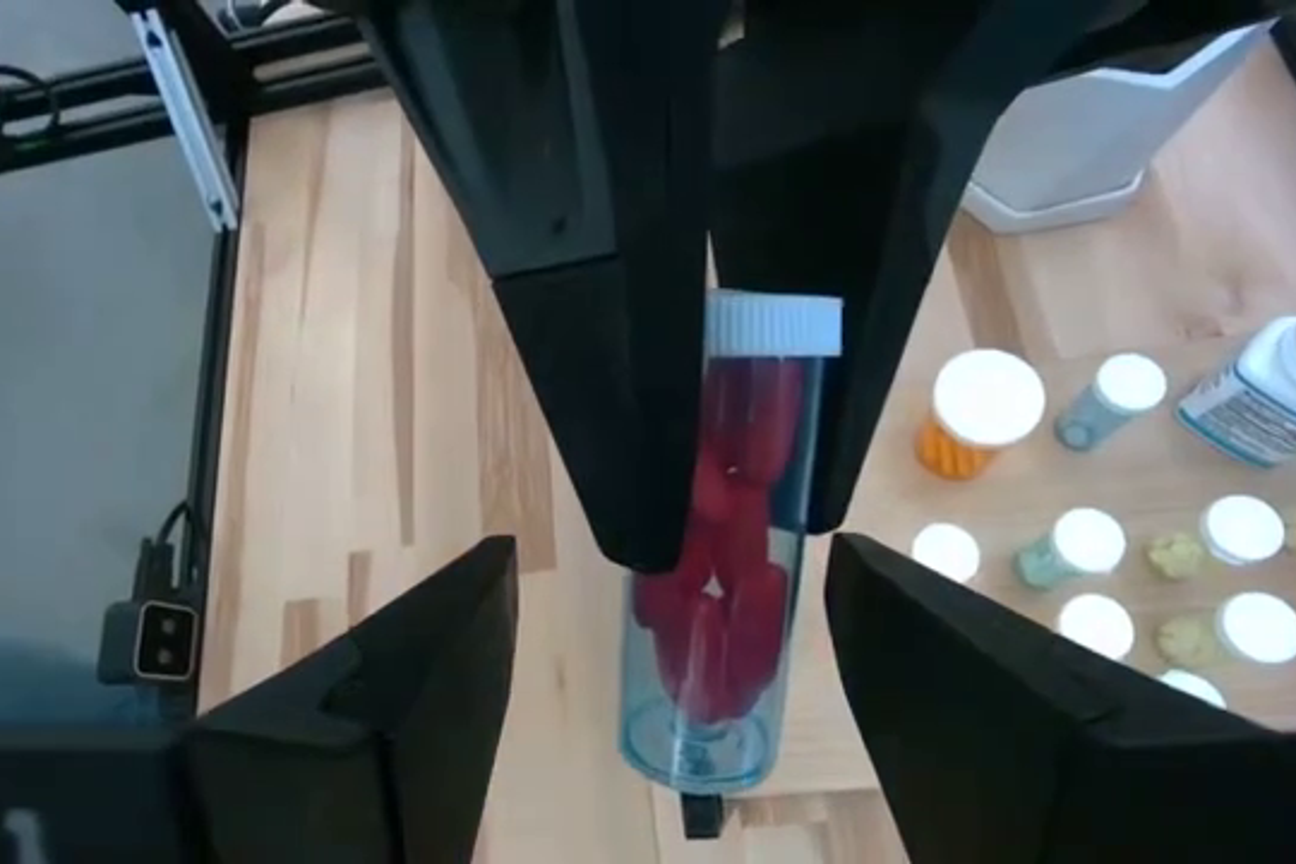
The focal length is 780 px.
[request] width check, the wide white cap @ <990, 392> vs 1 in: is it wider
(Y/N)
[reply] Y
